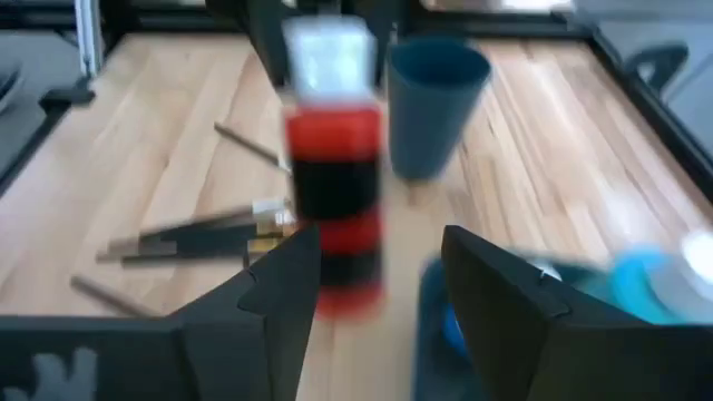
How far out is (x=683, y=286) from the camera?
0.14 metres

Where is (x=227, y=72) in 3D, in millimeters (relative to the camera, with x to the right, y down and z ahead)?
(-175, -179, 499)

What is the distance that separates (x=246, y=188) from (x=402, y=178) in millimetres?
162

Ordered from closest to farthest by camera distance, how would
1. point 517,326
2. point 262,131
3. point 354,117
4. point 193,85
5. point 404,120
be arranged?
point 517,326 → point 354,117 → point 404,120 → point 262,131 → point 193,85

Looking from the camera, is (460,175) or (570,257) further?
(460,175)

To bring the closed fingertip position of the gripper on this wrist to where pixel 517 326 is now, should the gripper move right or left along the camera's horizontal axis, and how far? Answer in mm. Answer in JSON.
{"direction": "right", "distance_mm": 20}

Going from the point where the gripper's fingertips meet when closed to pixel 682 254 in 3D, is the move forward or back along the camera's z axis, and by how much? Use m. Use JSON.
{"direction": "forward", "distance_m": 0.033}

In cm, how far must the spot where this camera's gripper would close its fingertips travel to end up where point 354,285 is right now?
1.9

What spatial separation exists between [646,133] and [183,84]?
1.954ft

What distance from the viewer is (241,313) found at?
57mm

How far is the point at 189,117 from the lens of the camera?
0.44 m

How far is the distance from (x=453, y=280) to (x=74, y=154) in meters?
0.46

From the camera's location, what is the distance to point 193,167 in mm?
386

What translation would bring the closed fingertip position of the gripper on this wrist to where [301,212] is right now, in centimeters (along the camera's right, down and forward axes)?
(-2.8, -1.5, 0.9)

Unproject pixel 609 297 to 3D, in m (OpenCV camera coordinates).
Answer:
(0.117, 0.044, 0.163)

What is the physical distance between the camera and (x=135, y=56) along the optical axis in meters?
0.52

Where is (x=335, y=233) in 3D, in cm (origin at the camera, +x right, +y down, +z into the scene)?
(-0.6, 1.0, 11.7)

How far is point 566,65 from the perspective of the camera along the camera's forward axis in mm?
531

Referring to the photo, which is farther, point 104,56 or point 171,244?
point 104,56

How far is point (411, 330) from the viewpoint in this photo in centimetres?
28.3

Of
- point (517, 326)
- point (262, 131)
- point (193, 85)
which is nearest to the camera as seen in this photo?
point (517, 326)

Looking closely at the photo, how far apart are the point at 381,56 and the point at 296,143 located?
0.129 ft

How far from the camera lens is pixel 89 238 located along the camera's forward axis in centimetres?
32.8

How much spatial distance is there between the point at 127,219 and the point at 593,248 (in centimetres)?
44.1

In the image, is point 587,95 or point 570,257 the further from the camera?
point 587,95

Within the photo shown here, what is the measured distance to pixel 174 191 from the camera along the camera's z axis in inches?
14.39

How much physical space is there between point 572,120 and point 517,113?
0.07m
